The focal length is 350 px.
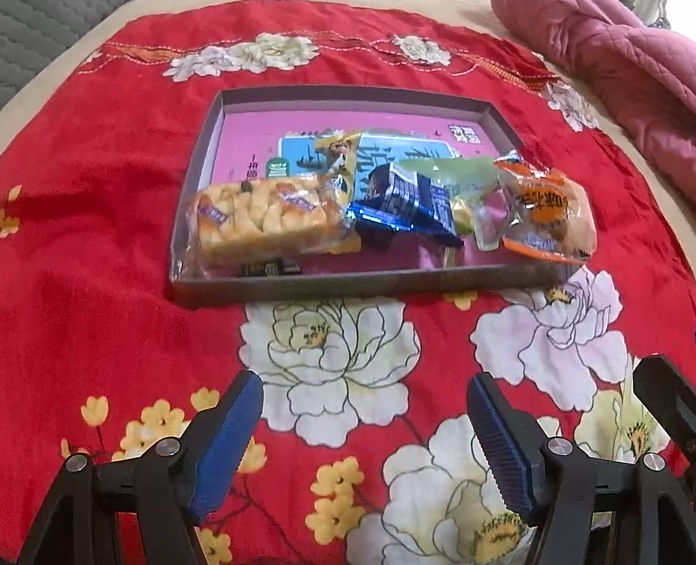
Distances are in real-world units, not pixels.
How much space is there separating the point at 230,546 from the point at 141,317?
13.7 cm

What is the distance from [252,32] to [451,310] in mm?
495

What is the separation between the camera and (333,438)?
0.575 feet

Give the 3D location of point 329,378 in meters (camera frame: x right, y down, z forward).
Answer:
(-0.011, 0.056, 0.196)

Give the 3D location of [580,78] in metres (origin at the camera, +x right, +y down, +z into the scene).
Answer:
(0.546, -0.495, 0.583)

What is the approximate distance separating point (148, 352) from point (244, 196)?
0.108 metres

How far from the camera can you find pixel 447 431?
0.182 meters

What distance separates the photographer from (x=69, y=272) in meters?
0.187

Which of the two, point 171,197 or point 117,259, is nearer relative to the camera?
point 117,259

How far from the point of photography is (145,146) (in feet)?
0.860

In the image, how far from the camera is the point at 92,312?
6.85 inches

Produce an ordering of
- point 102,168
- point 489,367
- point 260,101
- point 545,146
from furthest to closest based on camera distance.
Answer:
point 545,146
point 260,101
point 102,168
point 489,367

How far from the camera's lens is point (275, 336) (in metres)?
0.202

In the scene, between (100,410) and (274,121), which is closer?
(100,410)

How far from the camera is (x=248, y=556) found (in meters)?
0.127

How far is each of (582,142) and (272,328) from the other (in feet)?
1.644

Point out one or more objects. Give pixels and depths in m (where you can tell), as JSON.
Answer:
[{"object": "green packet", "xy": [460, 176], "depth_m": 0.252}, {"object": "shallow grey box", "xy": [353, 286], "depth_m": 0.206}, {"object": "red flowered cloth", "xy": [94, 249], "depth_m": 0.217}, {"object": "pink quilt", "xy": [685, 137]}, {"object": "blue packet", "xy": [403, 207], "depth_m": 0.201}, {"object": "orange-labelled clear bag", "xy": [547, 215]}]

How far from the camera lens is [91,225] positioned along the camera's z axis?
0.229 meters
